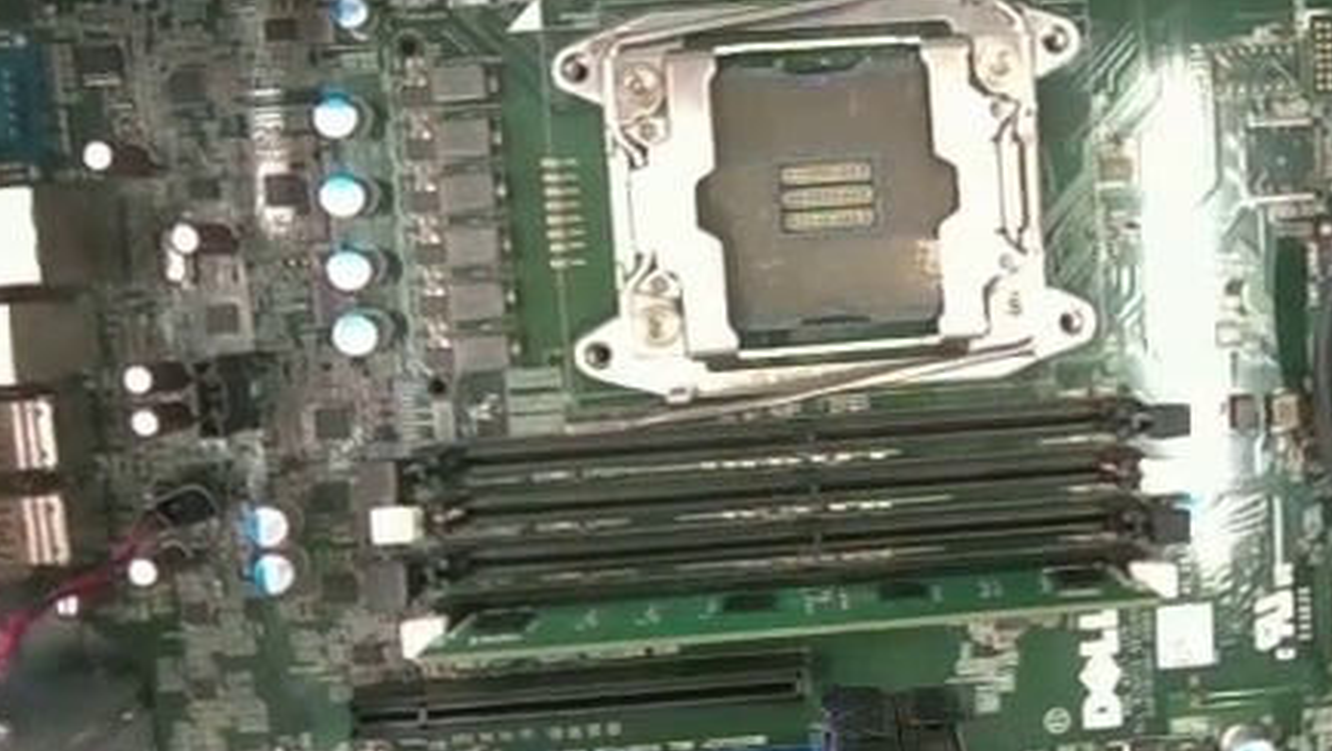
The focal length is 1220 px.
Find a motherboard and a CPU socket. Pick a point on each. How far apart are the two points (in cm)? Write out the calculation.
Motherboard: pixel (610, 247), depth ≈ 23.9 cm
CPU socket: pixel (829, 207), depth ≈ 23.8 cm
Gap in the image plane ≈ 4.4 cm
Depth gap = 23.9 − 23.8 = 0.1 cm
Total distance = √(gap in the image plane² + depth gap²) = √(4.4² + 0.1²) = 4.4 cm
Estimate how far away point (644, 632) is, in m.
0.22
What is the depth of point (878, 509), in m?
0.24
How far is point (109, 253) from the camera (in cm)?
23.1
